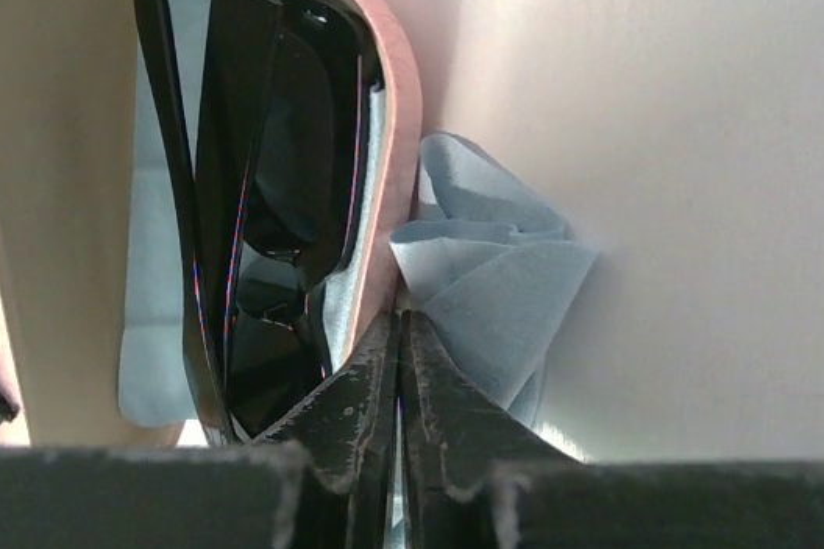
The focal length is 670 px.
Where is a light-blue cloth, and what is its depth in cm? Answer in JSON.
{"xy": [493, 267], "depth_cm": 11.7}
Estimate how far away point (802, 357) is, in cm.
9.2
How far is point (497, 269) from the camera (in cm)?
11.7
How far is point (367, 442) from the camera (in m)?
0.079
